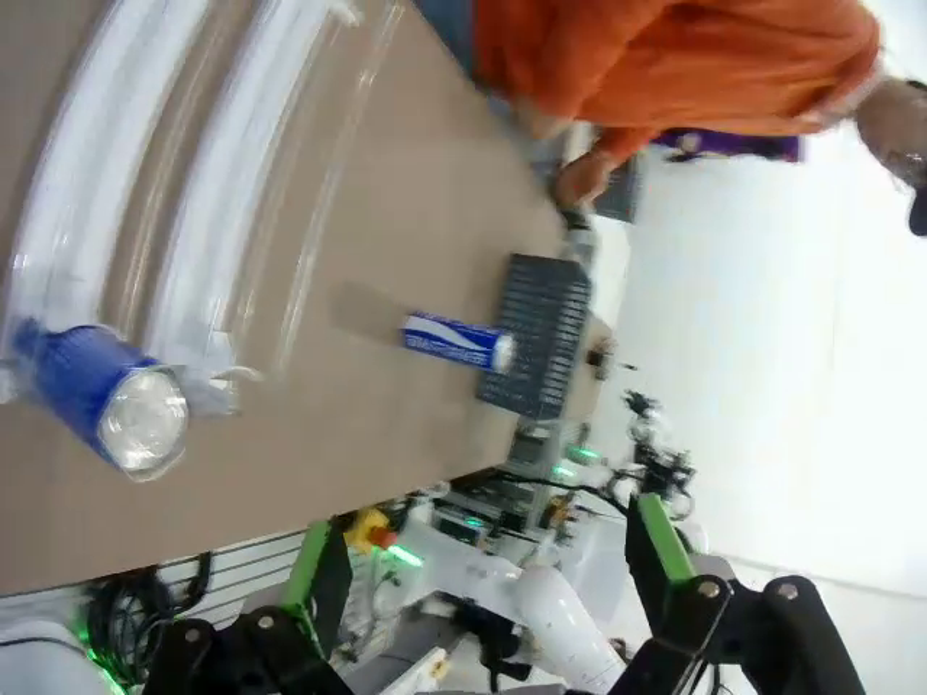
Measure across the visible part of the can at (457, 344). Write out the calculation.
Real size: about 4.7 cm
Opposite edges: (454, 360), (463, 323)
Apparent size = sqrt((463 - 454)^2 + (360 - 323)^2) = 38 px
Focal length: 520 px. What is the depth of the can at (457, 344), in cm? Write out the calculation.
Distance = focal length * real size / apparent size = 520 * 4.7 / 38 = 64.3 cm
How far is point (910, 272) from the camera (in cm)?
357.0
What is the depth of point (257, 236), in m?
0.40
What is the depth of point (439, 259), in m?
0.70
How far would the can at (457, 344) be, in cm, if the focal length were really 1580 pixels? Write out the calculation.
Distance = focal length * real size / apparent size = 1580 * 4.7 / 38 = 195.4 cm
